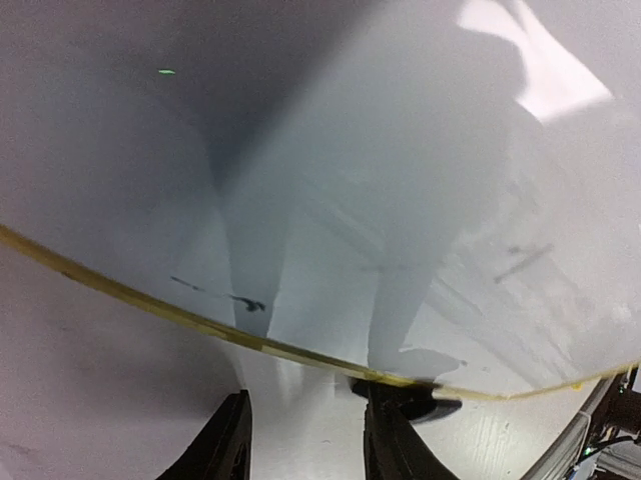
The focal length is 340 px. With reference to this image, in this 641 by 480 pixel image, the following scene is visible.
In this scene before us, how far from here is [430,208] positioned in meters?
0.11

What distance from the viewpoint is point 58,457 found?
69 mm

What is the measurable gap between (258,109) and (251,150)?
0.01 metres

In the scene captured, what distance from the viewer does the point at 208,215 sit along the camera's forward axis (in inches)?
3.46

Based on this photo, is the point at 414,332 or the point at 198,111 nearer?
the point at 198,111

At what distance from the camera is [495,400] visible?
0.17 metres

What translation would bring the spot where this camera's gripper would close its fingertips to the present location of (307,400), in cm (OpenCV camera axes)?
(-0.2, 0.5, 1.3)

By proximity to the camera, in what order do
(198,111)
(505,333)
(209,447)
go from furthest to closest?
(505,333) > (198,111) > (209,447)

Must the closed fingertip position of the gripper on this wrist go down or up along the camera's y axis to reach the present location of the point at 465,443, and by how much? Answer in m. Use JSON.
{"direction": "down", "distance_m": 0.070}

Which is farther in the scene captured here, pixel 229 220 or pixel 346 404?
pixel 346 404

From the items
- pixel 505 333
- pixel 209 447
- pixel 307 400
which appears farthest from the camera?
pixel 505 333

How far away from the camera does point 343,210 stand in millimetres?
105

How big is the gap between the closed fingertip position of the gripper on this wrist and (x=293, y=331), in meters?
0.02

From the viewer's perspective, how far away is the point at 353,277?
0.11 metres

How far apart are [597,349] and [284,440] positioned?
14.70 inches

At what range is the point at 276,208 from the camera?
97 mm

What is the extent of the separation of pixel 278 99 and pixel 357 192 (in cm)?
3.7

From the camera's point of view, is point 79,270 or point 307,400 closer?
point 79,270

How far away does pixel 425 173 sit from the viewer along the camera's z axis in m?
0.10

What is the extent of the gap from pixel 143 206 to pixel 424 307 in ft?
0.32

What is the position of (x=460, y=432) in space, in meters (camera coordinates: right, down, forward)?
(0.081, 0.109, 0.153)

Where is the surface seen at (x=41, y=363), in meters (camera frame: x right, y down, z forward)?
(-0.074, 0.035, 0.068)

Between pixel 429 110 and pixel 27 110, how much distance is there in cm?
11.8

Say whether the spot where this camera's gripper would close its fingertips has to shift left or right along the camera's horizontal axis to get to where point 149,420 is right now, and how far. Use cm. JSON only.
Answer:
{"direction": "left", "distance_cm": 4.8}

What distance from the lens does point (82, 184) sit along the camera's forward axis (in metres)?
0.07

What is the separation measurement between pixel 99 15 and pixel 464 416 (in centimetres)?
22.7

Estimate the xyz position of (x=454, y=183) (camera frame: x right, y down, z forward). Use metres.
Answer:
(0.049, -0.017, 0.110)
